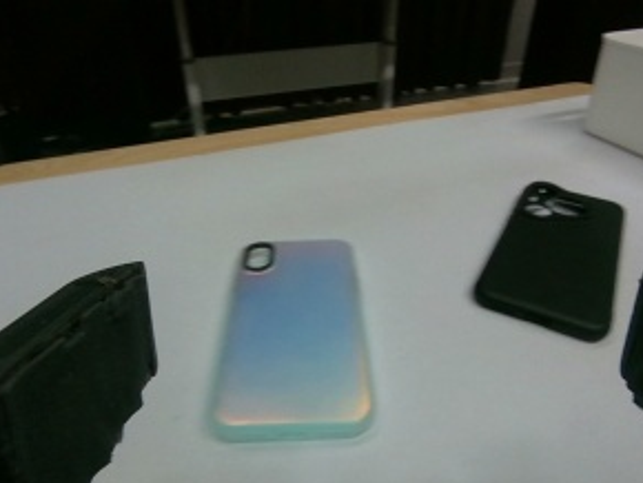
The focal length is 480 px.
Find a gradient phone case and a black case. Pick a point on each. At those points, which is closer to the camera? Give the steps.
Gradient phone case: at (293, 375), depth ≈ 23.4 cm
Black case: at (548, 275), depth ≈ 29.5 cm
Depths: 23.4 < 29.5
Closer to the camera: gradient phone case
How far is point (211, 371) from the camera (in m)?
0.243
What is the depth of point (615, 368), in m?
0.248
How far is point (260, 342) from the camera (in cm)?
25.0
